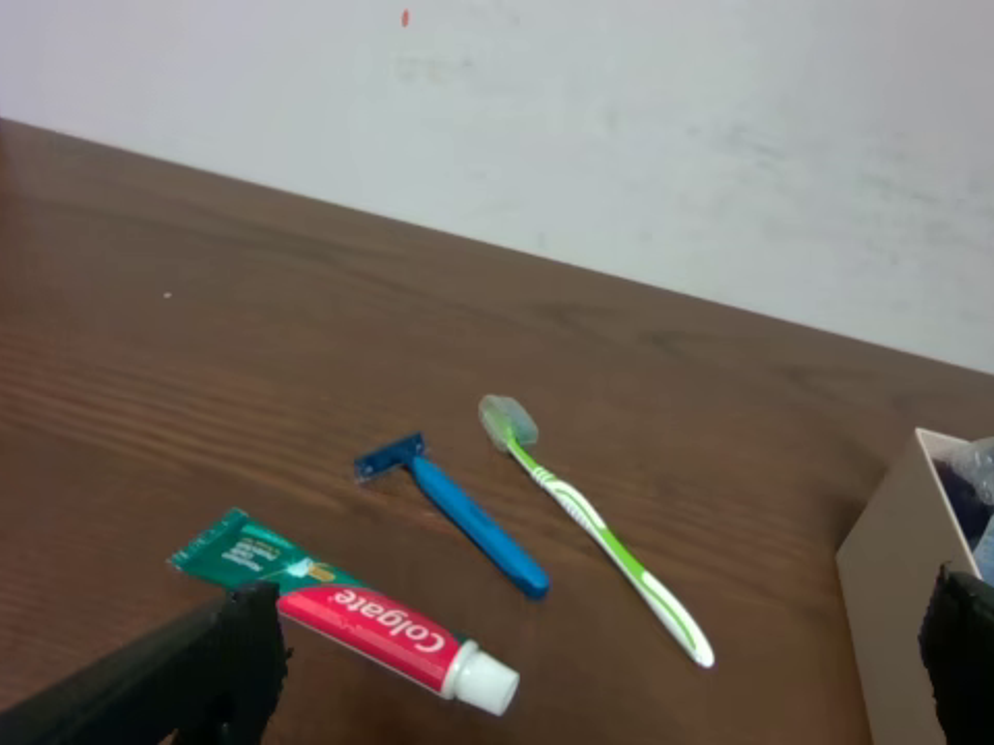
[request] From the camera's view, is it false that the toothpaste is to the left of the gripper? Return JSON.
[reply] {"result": "no"}
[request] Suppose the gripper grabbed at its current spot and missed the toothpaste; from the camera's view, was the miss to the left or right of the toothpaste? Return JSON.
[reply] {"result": "right"}
